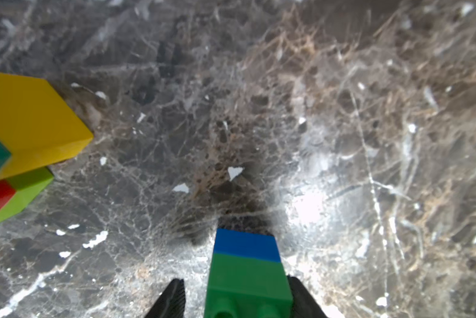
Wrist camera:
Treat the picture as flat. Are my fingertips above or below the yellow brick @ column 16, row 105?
below
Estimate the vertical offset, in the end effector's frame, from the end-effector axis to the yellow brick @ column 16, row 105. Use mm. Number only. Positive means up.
74
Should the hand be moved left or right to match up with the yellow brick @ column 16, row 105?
left
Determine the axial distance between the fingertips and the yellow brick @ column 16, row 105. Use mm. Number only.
14
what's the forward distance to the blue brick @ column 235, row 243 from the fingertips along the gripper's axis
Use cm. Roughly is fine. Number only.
1
